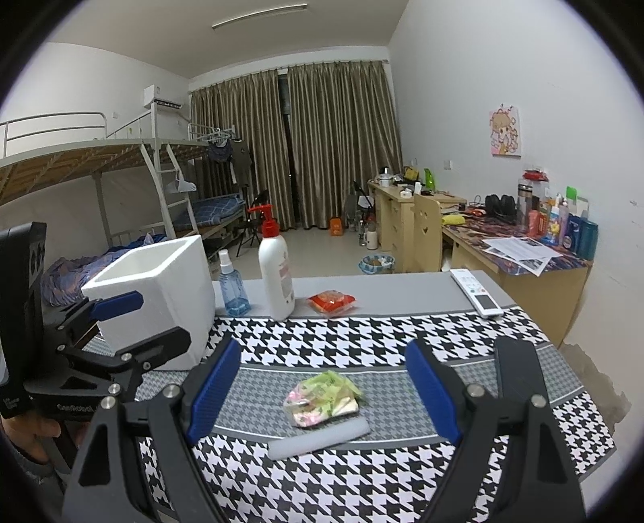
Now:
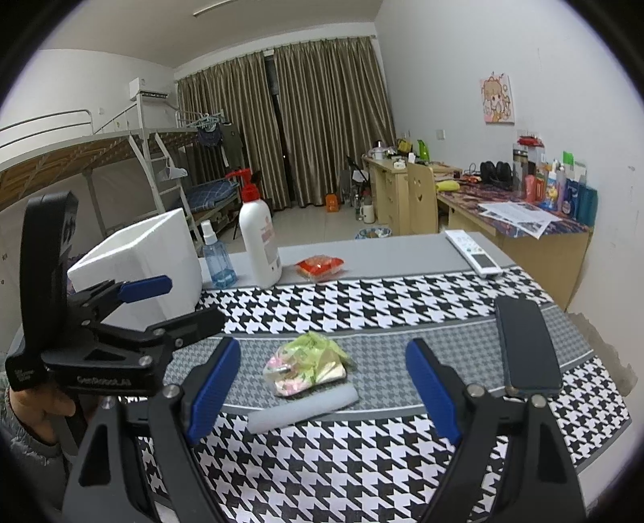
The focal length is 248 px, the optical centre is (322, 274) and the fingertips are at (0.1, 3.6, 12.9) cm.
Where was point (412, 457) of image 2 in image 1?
[416, 481]
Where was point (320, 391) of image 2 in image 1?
[335, 423]
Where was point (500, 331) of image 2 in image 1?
[497, 369]
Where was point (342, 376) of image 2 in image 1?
[355, 410]
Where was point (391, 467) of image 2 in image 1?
[397, 490]
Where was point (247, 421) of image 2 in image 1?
[267, 449]
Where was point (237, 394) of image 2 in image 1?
[256, 423]
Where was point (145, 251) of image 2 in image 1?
[167, 280]
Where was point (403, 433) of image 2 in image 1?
[408, 461]
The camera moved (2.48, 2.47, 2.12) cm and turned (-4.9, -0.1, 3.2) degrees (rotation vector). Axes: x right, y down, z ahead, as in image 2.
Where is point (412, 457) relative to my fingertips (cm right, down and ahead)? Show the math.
In image 1: (416, 481)
Lens distortion: too large to triangulate
Depth ≈ 15.2 cm
Right of the camera ≈ 7.4 cm
Down from the camera ≈ 15.1 cm
Offset = (right, down, depth) - fingertips = (7.4, 15.1, 15.2) - (0.1, 3.6, 12.9) = (7.3, 11.5, 2.3) cm
Between the fingers? no
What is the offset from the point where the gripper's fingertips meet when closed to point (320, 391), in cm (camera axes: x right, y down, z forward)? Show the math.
In image 1: (335, 423)
Lens distortion: too large to triangulate
Depth ≈ 22.8 cm
Right of the camera ≈ -0.2 cm
Down from the camera ≈ 11.7 cm
Offset = (right, down, depth) - fingertips = (-0.2, 11.7, 22.8) - (0.1, 3.6, 12.9) = (-0.3, 8.1, 9.9) cm
Between the fingers? no
